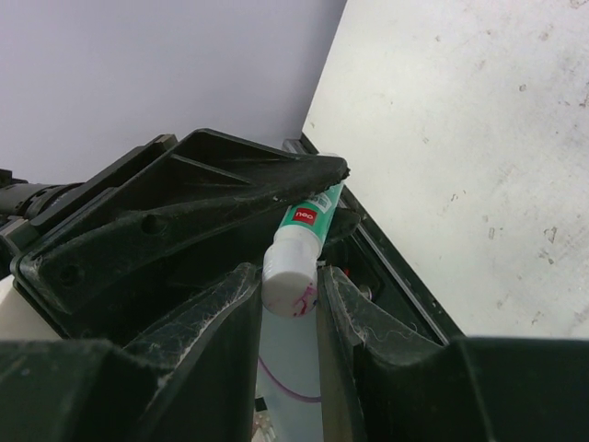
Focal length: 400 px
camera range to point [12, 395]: 30 millimetres
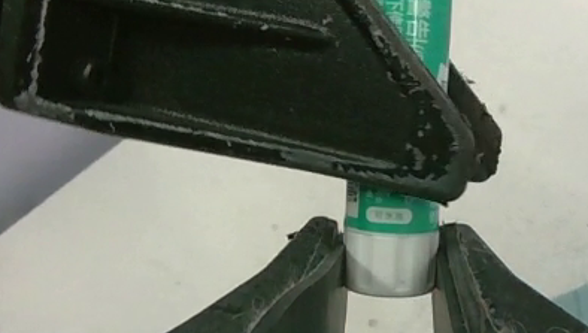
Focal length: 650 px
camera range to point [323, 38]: 116 millimetres
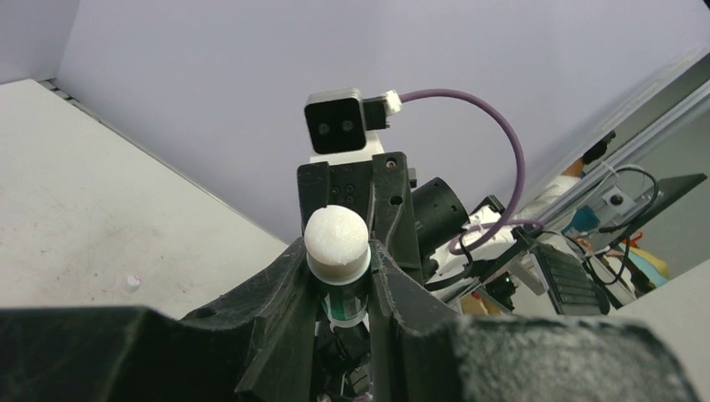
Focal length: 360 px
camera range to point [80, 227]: 574 millimetres
